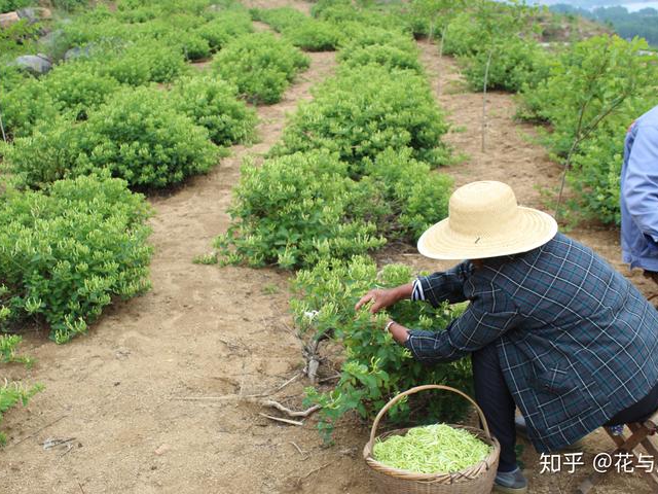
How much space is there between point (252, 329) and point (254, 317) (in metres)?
0.15

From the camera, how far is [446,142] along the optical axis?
8512mm

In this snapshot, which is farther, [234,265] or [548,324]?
[234,265]

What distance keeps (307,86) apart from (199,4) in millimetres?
7346

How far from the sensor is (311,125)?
7316 mm

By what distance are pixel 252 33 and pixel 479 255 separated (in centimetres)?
1356

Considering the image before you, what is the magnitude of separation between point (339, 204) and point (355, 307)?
2307 millimetres

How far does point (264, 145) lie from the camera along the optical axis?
27.6 feet

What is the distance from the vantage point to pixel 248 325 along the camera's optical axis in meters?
4.55

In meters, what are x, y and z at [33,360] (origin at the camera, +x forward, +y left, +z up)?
(4.10, 1.67, -0.64)

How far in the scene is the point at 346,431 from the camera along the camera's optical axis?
353cm

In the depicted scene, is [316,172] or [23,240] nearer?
[23,240]

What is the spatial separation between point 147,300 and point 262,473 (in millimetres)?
1936

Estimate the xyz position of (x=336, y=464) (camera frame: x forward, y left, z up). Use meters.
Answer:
(3.31, -0.04, -0.99)

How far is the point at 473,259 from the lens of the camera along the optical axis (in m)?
2.84

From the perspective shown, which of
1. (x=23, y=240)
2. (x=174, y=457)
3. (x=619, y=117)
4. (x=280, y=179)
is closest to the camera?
(x=174, y=457)

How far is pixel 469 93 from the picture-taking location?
1144 cm

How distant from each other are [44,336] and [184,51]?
1025 centimetres

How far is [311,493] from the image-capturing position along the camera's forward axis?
3133 mm

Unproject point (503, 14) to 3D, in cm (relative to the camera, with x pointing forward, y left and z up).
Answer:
(853, -205, 272)

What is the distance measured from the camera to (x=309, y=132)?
741cm

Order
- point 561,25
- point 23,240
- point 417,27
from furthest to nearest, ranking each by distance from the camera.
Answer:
point 561,25 > point 417,27 > point 23,240

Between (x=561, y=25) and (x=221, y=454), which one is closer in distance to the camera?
(x=221, y=454)
